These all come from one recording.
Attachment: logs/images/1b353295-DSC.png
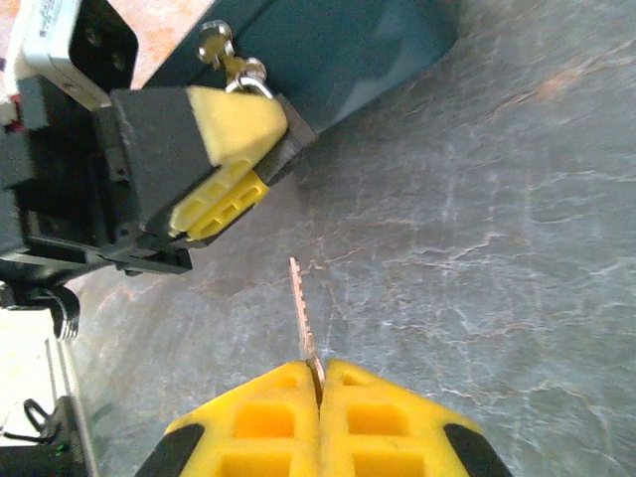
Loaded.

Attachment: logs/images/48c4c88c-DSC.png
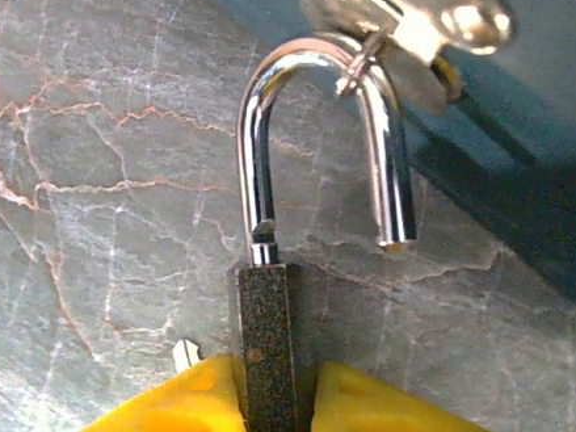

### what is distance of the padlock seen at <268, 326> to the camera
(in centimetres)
7.5 cm

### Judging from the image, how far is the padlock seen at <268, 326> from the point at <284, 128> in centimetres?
4.6 cm

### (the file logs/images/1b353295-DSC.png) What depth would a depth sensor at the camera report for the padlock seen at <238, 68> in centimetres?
17.8 cm

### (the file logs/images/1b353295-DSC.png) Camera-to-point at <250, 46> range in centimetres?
17.8 cm

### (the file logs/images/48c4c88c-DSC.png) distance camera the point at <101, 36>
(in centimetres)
10.9 cm

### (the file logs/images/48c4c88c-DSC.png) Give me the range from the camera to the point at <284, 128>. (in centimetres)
10.6 cm

